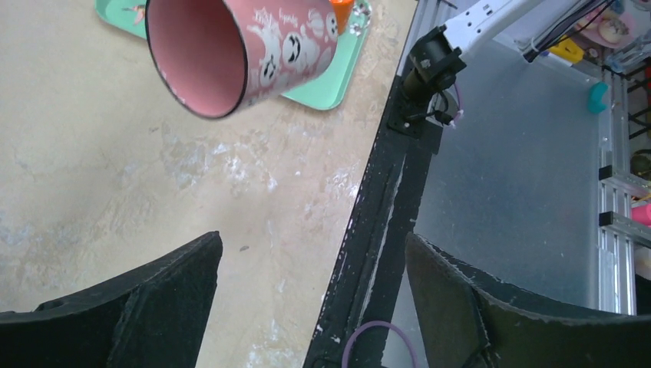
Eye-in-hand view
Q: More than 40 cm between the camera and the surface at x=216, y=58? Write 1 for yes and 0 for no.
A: 0
